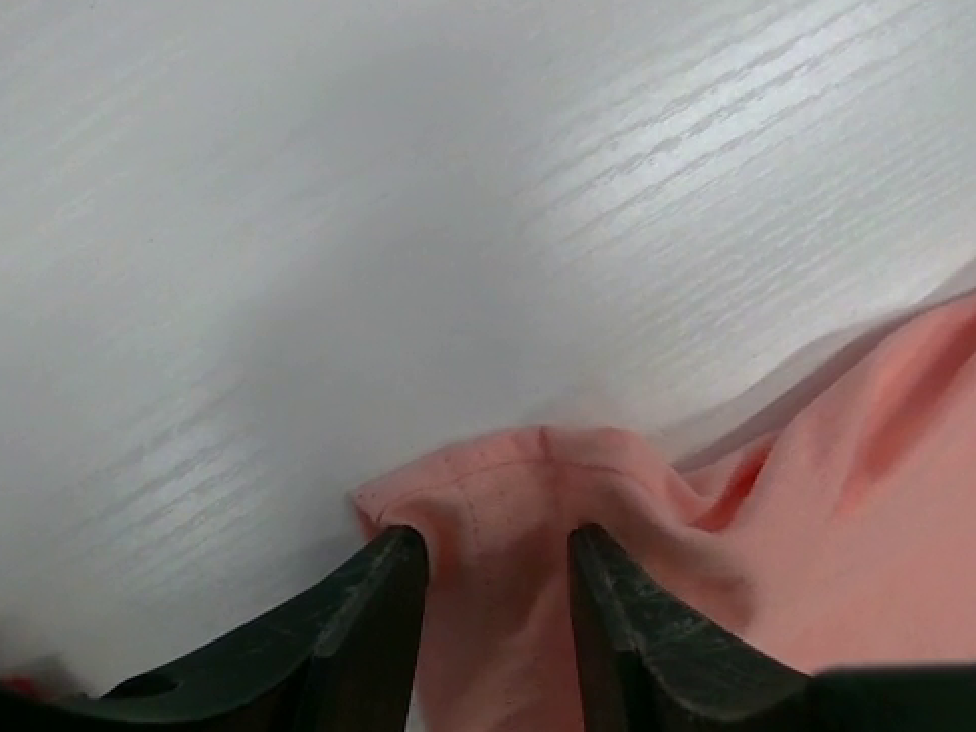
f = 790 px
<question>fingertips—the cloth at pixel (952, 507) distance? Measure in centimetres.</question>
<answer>About 9.9 centimetres</answer>
